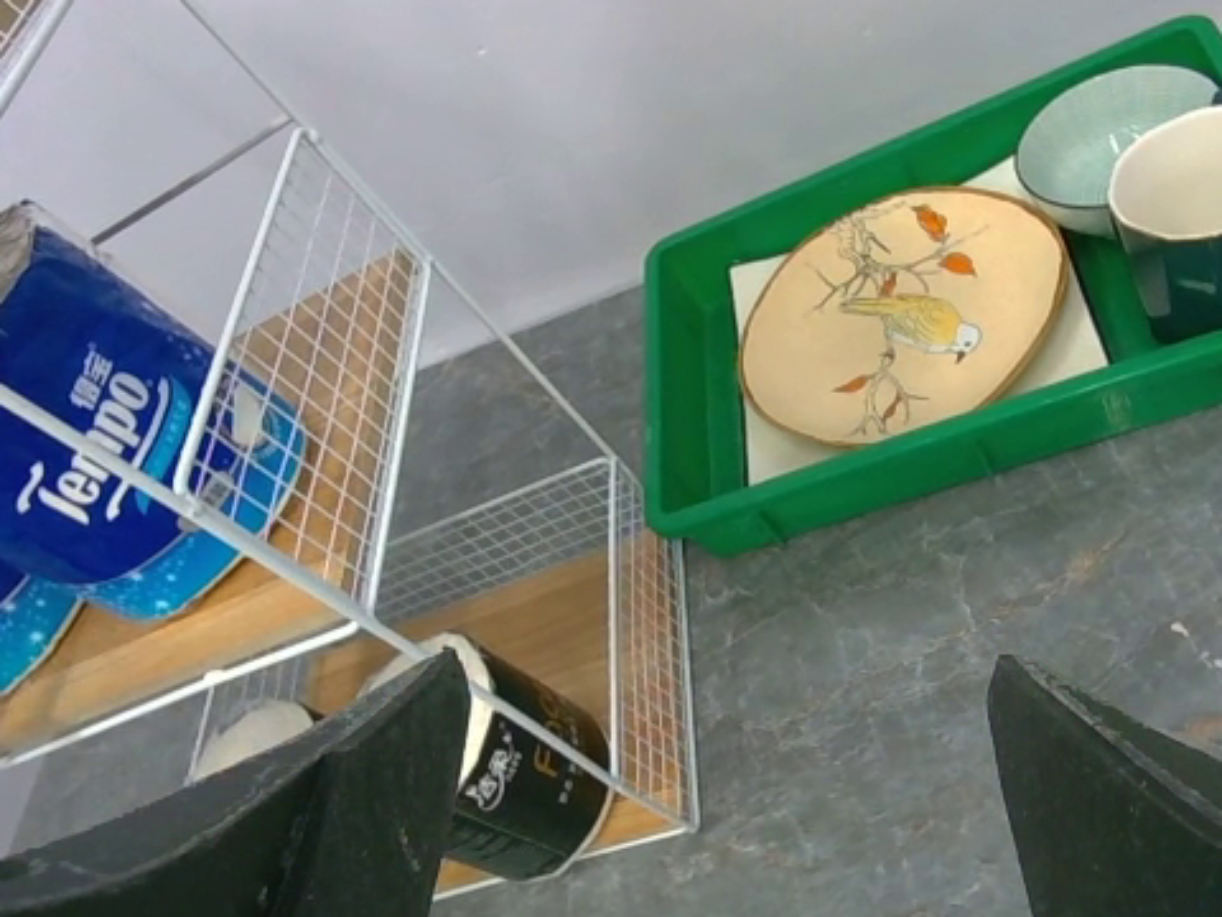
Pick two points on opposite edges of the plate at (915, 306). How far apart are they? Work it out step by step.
Physical span ≈ 20.1 cm
Edges: (739, 371), (1066, 255)
Span in pixels = √((1066 - 739)² + (371 - 255)²) = 347 px
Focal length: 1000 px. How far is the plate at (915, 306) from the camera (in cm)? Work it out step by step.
Distance from the camera = focal length × physical span / span in pixels = 1000 × 20.1 / 347 = 57.9 cm
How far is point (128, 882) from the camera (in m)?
0.070
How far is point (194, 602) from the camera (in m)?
0.369
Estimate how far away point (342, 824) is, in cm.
10.2
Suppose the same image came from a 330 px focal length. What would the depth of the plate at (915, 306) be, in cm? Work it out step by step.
Distance from the camera = focal length × physical span / span in pixels = 330 × 20.1 / 347 = 19.1 cm
